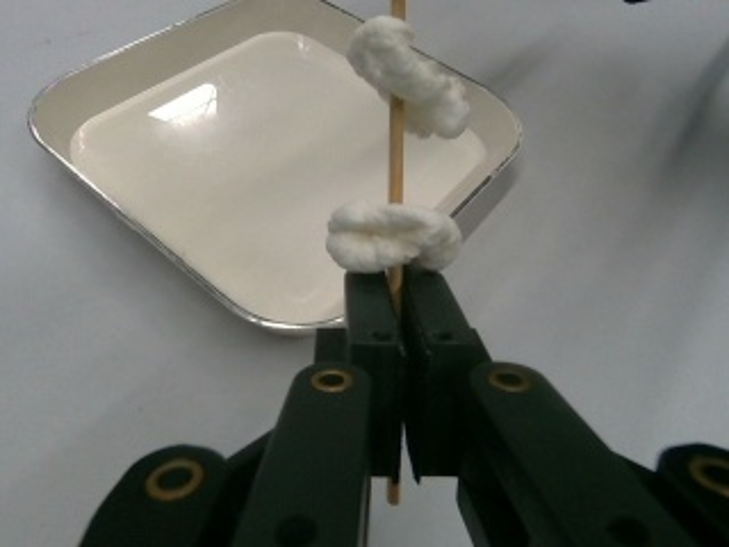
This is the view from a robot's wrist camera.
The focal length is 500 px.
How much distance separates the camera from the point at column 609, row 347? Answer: 173 mm
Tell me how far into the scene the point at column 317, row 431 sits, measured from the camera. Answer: 60 mm
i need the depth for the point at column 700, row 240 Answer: 210 mm
